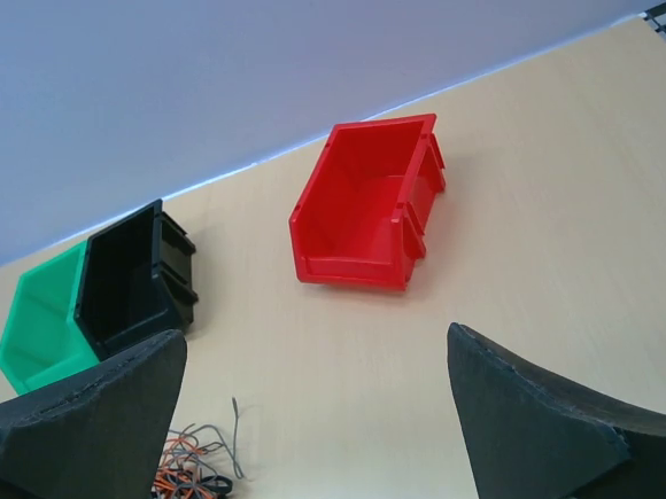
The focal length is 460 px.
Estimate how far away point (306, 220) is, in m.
0.464
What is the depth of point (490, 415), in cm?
10.9
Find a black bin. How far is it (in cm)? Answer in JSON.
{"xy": [136, 289], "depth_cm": 62.7}
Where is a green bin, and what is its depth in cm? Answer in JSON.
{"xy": [44, 349], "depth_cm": 59.6}
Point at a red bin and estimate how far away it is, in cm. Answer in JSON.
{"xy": [363, 209], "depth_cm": 53.0}
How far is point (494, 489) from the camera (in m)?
0.108
